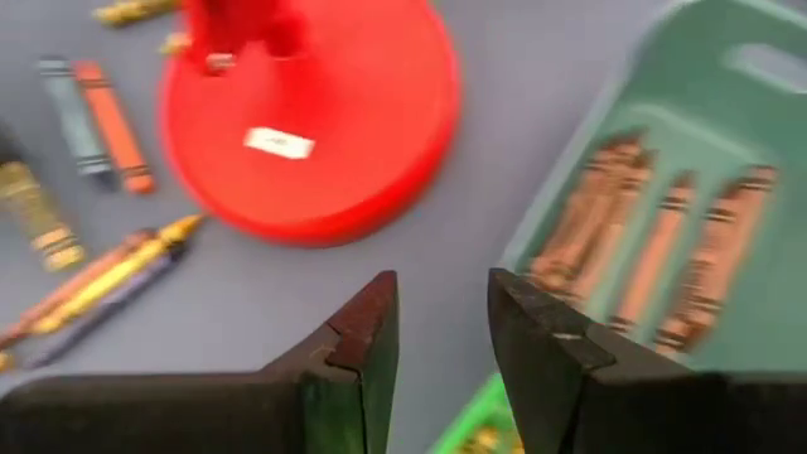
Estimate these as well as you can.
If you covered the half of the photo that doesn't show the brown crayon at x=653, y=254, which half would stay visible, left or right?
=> right
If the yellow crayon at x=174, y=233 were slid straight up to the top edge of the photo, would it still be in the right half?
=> no
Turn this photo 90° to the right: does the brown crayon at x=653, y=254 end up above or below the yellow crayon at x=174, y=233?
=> below
